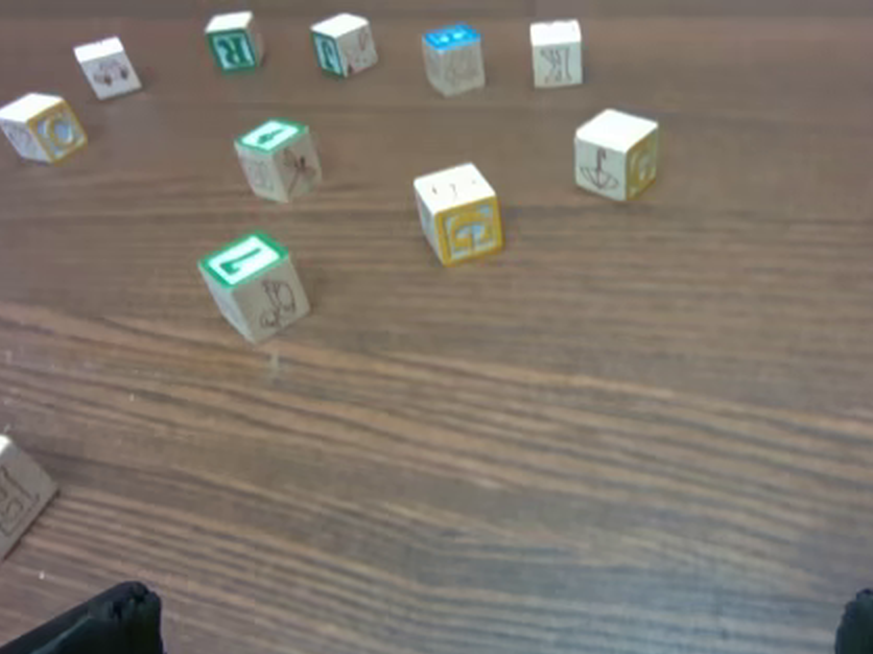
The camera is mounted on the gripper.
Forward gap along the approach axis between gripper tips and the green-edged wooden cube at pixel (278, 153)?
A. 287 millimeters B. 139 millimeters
A
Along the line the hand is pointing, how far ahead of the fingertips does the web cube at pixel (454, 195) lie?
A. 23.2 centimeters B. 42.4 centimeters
A
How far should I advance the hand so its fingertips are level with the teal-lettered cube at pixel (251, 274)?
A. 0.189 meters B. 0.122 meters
A
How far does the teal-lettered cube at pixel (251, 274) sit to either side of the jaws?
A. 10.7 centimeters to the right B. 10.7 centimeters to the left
B
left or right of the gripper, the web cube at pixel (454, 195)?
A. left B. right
A
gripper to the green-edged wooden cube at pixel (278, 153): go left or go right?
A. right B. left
B
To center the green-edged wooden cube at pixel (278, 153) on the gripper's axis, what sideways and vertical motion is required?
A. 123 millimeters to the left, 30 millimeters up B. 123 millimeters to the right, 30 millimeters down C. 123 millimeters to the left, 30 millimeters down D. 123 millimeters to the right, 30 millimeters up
A
